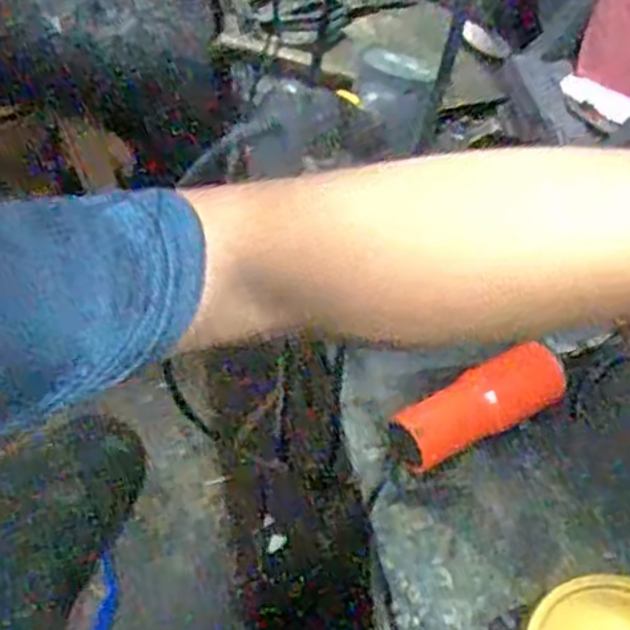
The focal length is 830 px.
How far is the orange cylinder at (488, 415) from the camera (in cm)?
56.5
